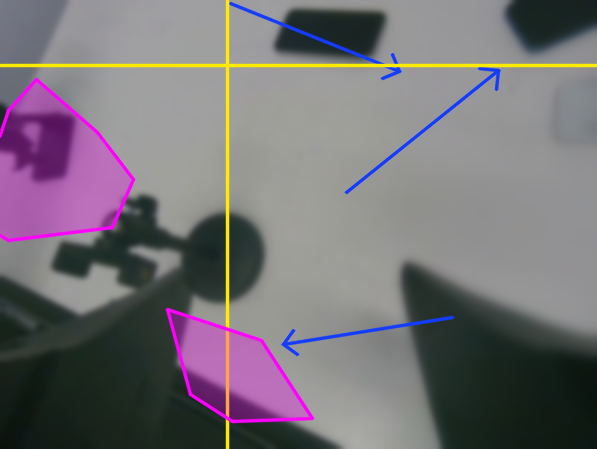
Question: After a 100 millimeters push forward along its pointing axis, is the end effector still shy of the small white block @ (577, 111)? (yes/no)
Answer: yes

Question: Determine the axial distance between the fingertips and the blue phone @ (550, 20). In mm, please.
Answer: 338 millimeters more.

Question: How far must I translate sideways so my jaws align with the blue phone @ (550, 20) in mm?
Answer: Probably 271 millimeters right.

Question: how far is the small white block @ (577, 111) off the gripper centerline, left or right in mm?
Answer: Should be 279 millimeters right.

